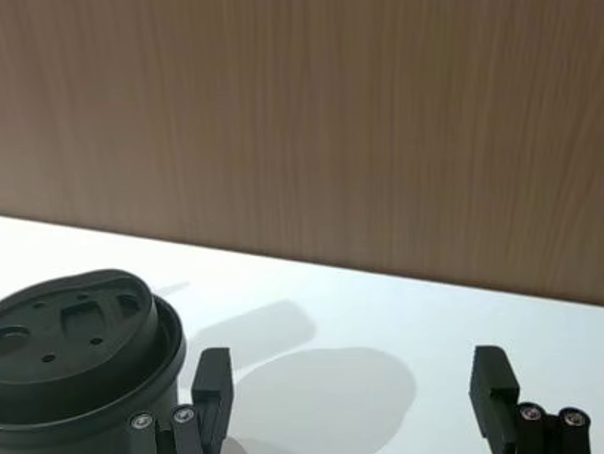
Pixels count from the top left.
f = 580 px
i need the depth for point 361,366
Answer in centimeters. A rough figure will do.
The depth is 36 centimeters.

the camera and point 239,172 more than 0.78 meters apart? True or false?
false

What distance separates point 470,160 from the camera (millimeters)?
394 millimeters or so.

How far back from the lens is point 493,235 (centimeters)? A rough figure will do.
I'd say 41 centimeters.

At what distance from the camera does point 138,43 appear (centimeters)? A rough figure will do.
Point 138,43 sits about 44 centimeters away.

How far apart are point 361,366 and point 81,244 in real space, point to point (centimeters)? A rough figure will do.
My estimate is 29 centimeters.

